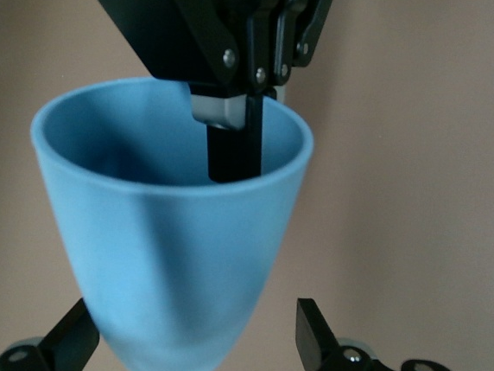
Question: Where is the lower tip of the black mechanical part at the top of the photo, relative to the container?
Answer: The tip is inside the open top of the container.

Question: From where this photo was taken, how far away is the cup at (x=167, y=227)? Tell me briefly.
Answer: It's 0.101 meters away.

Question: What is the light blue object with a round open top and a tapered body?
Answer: It is a cup.

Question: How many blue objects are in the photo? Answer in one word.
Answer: One

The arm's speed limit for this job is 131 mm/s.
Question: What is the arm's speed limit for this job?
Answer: The arm's speed limit is 131 mm/s.

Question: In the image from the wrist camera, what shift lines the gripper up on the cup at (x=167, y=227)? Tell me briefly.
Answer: 0.006 meters to the left and 0.053 meters up, roughly.

